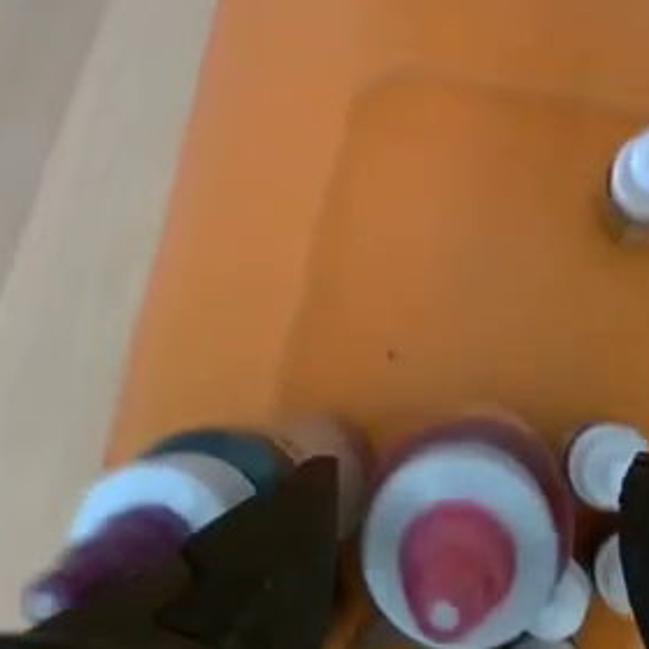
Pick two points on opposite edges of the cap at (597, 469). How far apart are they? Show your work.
True span ≈ 2.0 cm
Opposite edges: (581, 501), (620, 425)
Apparent span = sqrt((620 - 581)^2 + (501 - 425)^2) = 85 px
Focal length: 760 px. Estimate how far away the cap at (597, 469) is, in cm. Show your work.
Distance = focal length * true span / apparent span = 760 * 2.0 / 85 = 17.9 cm
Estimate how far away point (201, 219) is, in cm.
21.5
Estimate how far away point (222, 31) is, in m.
0.217
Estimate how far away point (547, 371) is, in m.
0.200
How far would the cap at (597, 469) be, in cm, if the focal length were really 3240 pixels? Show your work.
Distance = focal length * true span / apparent span = 3240 * 2.0 / 85 = 76.2 cm
